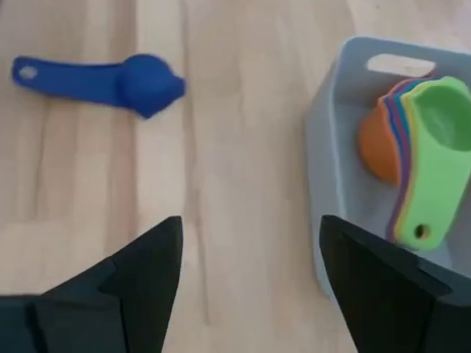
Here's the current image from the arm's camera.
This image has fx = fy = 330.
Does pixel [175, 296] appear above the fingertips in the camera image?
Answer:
no
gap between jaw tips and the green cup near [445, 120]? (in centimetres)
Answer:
22.1 cm
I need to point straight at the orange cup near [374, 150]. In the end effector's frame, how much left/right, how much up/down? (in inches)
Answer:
right by 4.7 in, then down by 0.9 in
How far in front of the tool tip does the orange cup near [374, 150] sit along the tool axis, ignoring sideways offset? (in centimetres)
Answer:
16.6 cm
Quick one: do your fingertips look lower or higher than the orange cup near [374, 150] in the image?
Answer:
lower
